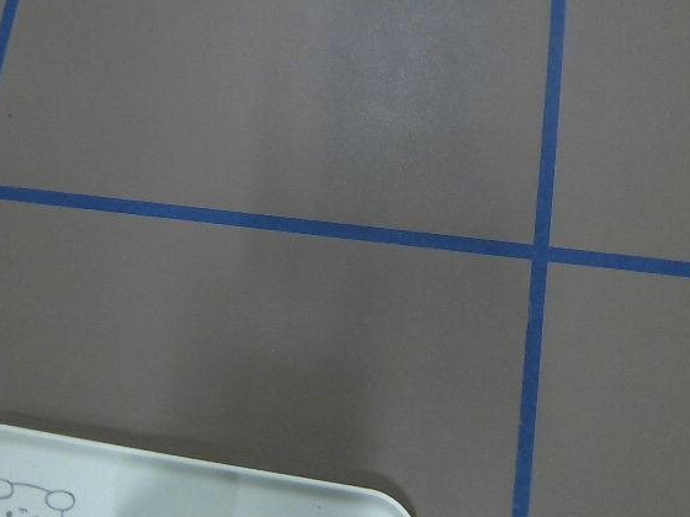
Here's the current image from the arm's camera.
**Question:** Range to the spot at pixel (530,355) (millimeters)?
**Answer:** Approximately 366 mm

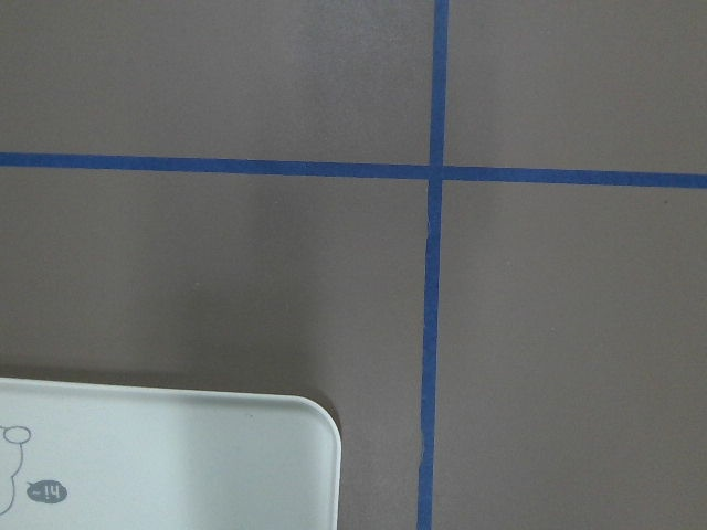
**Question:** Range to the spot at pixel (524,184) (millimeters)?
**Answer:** Approximately 359 mm

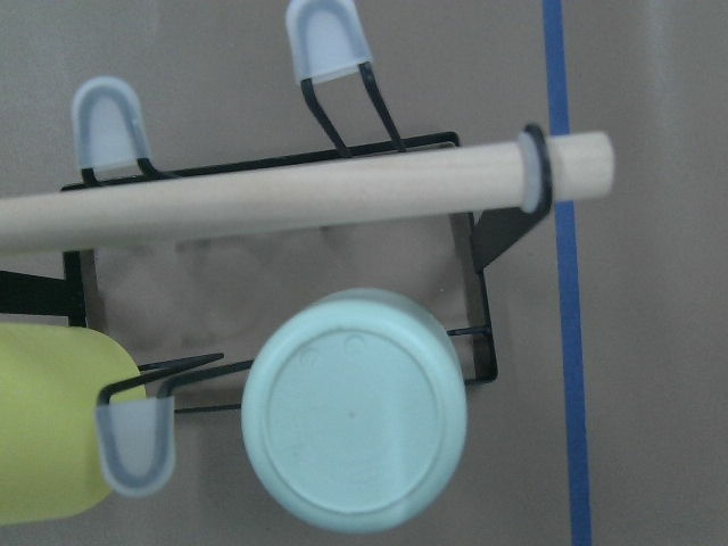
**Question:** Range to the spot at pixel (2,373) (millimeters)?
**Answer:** Approximately 156 mm

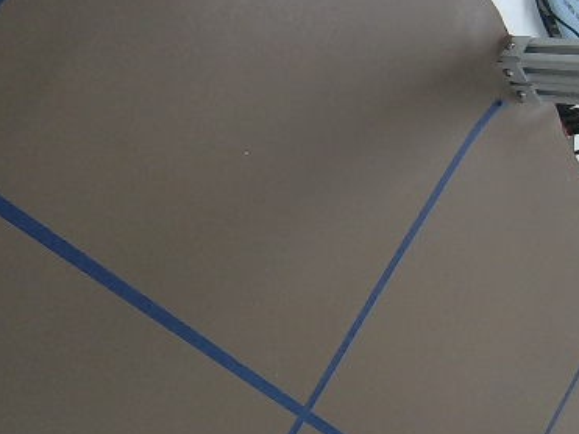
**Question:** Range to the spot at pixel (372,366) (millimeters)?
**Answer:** Approximately 672 mm

